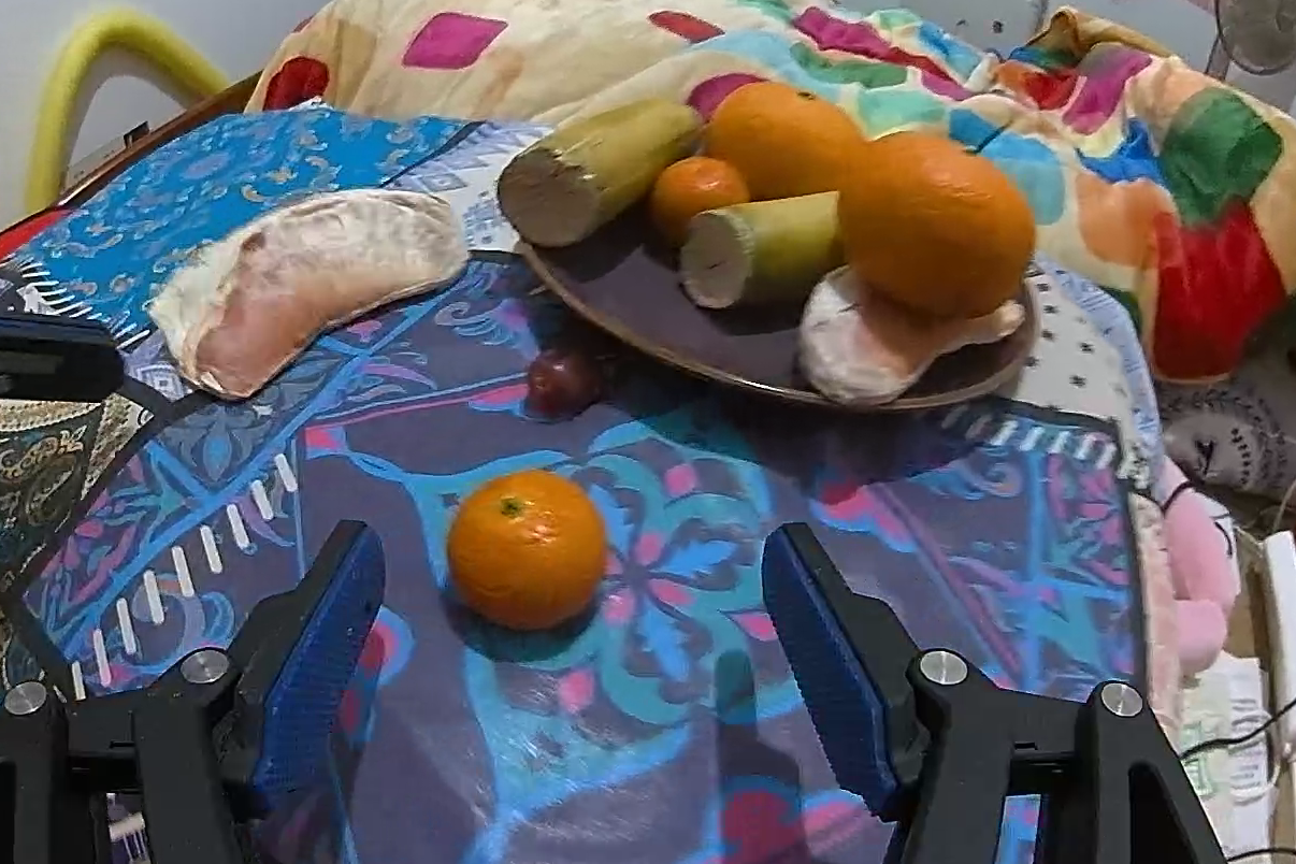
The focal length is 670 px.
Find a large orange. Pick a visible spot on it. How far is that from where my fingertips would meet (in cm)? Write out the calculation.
Where the fingertips would meet: pixel (574, 554), depth ≈ 12.9 cm
Large orange: pixel (524, 548), depth ≈ 12.1 cm
Forward = object depth - fingertip depth = 12.1 - 12.9 = -0.8 cm
Right of the fingertips ≈ -0.9 cm
Down from the fingertips ≈ -0.3 cm
Straight-line distance = √(forward² + right² + down²) = √((-0.8)² + (-0.9)² + (-0.3)²) = 1.2 cm
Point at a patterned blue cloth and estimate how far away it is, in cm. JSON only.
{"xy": [113, 252], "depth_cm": 26.1}
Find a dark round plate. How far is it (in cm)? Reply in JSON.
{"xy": [620, 276], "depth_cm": 22.4}
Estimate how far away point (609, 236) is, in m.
0.24
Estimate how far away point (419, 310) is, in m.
0.22
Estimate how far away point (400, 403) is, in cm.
18.6
